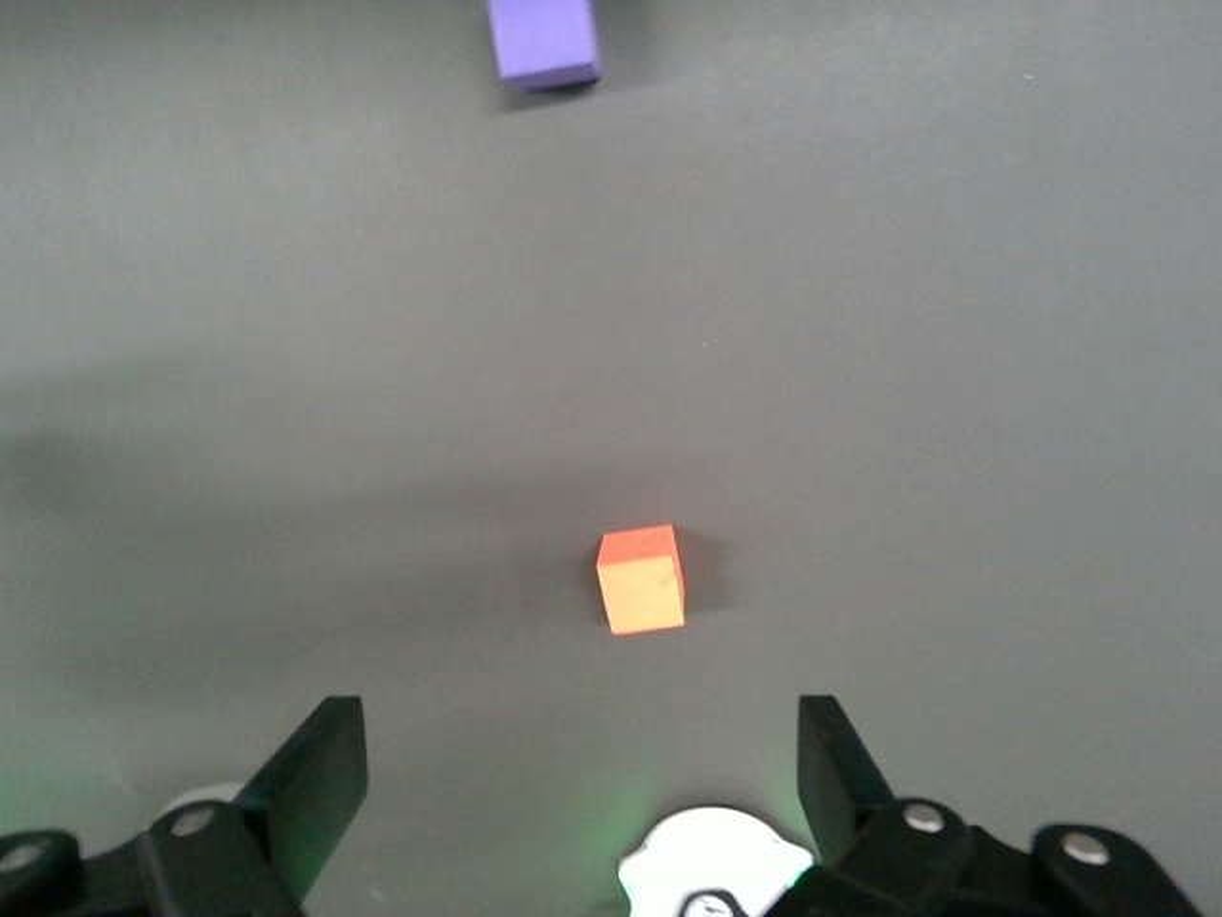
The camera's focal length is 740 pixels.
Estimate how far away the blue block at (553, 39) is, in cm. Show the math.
Actual size ~ 6.4 cm
Opposite edges: (495, 48), (593, 33)
Size in pixels = sqrt((593 - 495)**2 + (48 - 33)**2) = 99 px
Distance = focal length * actual size / size in pixels = 740 * 6.4 / 99 = 47.8 cm
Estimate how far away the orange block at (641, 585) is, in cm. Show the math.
Actual size ~ 8.5 cm
Opposite edges: (633, 529), (648, 631)
Size in pixels = sqrt((648 - 633)**2 + (631 - 529)**2) = 103 px
Distance = focal length * actual size / size in pixels = 740 * 8.5 / 103 = 61.1 cm
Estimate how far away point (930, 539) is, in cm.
62.0
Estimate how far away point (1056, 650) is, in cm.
64.2
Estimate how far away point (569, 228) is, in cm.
56.5
